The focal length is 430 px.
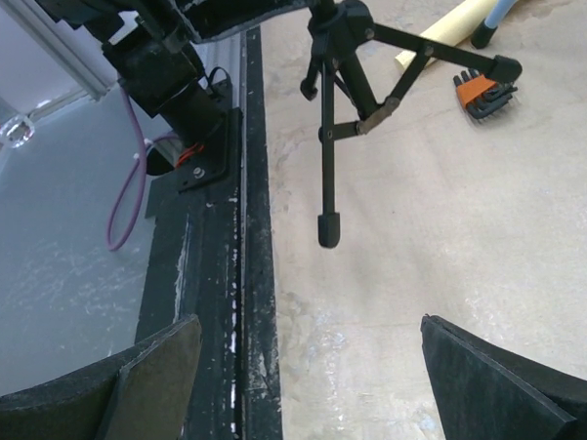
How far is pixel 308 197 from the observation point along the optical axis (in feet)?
1.421

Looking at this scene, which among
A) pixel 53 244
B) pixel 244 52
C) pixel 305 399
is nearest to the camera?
pixel 305 399

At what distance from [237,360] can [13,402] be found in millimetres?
303

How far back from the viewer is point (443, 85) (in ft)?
1.426

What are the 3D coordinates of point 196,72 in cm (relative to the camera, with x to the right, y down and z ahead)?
(-10.9, -16.8, 48.9)

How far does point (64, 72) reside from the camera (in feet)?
2.810

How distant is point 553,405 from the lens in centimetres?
6.5

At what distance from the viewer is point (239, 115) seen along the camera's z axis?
1.891 feet

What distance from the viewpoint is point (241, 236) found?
44.6 centimetres

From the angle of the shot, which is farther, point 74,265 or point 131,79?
point 74,265

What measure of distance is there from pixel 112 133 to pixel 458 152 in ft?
1.825

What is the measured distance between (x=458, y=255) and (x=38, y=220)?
602mm

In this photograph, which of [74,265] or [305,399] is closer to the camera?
[305,399]

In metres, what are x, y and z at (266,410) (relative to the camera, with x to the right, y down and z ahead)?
(-0.021, 0.146, 0.325)

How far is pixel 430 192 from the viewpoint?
368 millimetres

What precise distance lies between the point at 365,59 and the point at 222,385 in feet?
1.330

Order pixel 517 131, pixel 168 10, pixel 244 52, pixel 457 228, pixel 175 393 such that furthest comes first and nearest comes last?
pixel 244 52 > pixel 517 131 > pixel 457 228 > pixel 168 10 > pixel 175 393

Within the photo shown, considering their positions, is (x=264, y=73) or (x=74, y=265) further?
(x=264, y=73)

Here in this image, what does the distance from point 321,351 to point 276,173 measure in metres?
0.218

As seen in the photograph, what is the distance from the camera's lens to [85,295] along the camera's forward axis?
49.4cm

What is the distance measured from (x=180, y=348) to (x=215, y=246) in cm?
33.0

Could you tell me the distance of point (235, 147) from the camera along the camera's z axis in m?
0.529

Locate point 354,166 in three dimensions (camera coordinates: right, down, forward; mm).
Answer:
(62, -54, 428)
